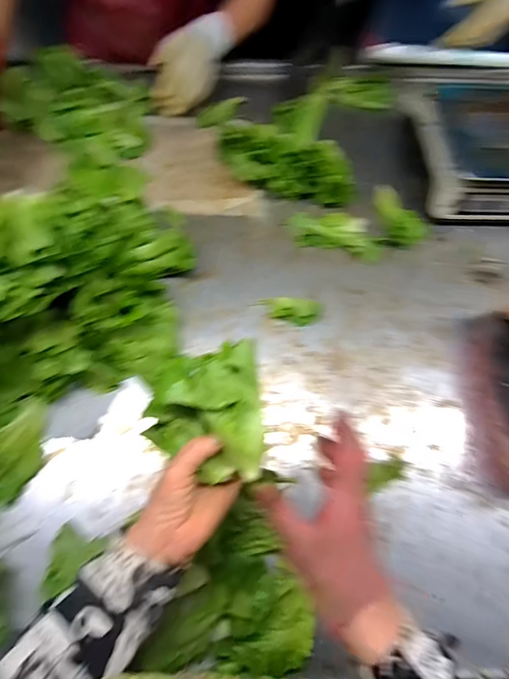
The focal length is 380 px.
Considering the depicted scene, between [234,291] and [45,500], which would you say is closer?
[45,500]

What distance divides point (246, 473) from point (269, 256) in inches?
15.24

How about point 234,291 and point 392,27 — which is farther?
point 392,27

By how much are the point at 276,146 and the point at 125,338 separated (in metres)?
0.401

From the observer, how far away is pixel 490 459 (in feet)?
1.898

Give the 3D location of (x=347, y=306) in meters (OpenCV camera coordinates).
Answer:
(0.148, -0.054, 0.606)

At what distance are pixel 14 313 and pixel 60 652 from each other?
319mm

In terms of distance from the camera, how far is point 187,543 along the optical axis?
34.9 cm

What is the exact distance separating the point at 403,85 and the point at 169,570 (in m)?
1.093

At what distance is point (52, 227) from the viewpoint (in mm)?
424

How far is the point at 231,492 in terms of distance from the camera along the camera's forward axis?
380 mm

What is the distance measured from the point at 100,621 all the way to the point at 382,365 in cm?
44.9

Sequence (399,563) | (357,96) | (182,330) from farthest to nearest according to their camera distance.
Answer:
(357,96), (182,330), (399,563)

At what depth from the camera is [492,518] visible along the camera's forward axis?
50.7cm

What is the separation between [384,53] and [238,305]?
721 mm

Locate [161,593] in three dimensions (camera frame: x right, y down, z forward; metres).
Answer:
(-0.080, 0.218, 0.333)

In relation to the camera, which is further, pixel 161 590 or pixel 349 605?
pixel 161 590

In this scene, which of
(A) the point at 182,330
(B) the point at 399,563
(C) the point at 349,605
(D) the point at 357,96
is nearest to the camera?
(C) the point at 349,605

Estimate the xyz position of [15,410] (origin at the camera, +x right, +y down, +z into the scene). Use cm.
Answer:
(-32.2, 9.4, 50.5)

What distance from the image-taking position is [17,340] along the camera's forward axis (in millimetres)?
478

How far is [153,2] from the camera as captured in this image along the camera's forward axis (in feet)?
2.358

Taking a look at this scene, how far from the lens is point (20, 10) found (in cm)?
64.2

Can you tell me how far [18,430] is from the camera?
0.495 metres
